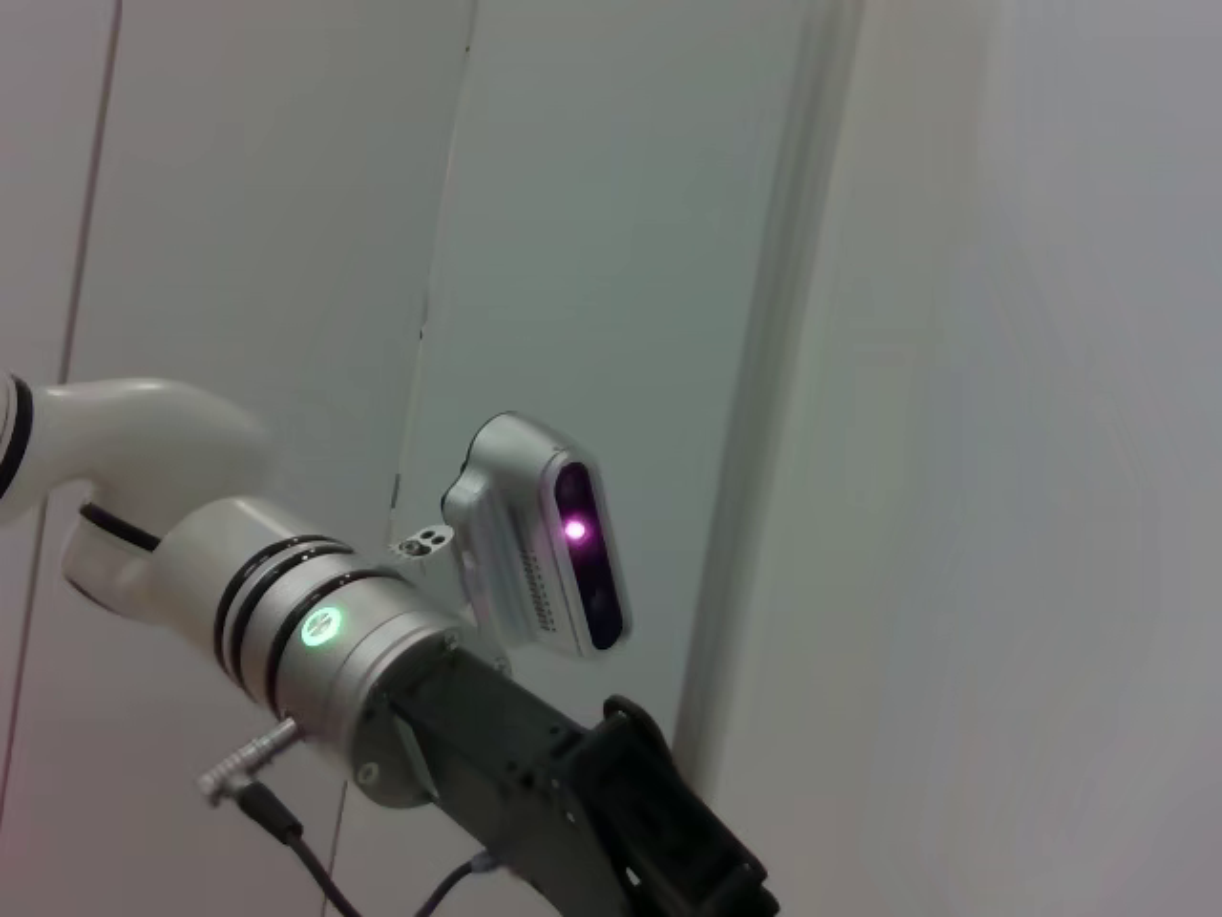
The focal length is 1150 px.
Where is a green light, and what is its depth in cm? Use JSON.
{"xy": [319, 625], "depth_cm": 35.9}
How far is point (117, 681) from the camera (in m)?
1.46
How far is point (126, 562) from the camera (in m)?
0.41
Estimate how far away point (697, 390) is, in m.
1.39
